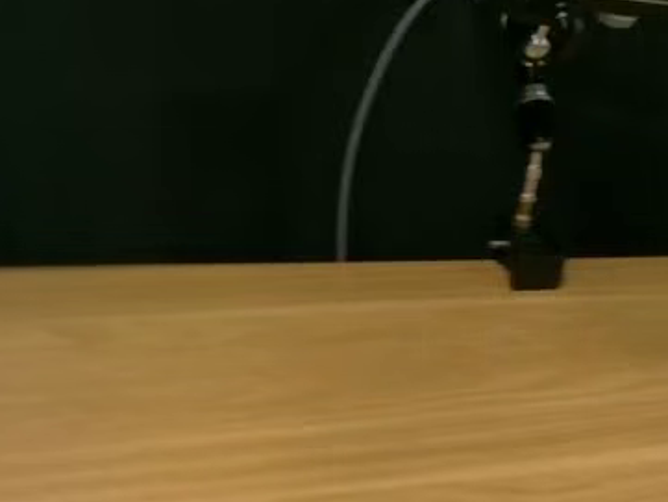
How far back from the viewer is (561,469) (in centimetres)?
43.5

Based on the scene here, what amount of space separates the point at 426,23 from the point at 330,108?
0.111m

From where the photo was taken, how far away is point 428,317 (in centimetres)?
56.4

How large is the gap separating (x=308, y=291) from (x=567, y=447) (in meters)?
0.236

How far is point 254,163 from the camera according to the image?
679 mm

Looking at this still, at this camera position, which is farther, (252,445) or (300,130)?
(300,130)

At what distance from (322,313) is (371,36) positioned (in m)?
0.245

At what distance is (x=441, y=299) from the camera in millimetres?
584

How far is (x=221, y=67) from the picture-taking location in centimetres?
63.0

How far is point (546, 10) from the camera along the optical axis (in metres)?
0.452

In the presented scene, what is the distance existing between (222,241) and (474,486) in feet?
1.248

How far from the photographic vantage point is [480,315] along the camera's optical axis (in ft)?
1.868

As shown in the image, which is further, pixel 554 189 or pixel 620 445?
pixel 554 189

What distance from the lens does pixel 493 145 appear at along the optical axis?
0.695 meters

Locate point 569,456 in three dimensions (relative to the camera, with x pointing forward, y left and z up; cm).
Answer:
(44.4, -15.0, -13.1)

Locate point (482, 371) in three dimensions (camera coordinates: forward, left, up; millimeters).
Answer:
(512, -107, -87)

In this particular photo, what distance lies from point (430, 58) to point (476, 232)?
0.191 metres

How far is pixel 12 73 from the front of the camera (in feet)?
2.008

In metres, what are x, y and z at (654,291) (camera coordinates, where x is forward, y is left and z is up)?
(0.612, -0.281, -0.035)

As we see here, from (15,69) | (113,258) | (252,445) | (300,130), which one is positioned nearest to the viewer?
(252,445)

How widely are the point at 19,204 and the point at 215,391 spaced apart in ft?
1.007

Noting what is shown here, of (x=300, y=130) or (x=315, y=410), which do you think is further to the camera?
(x=300, y=130)

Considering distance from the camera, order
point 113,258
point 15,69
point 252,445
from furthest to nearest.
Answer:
point 113,258 > point 15,69 > point 252,445
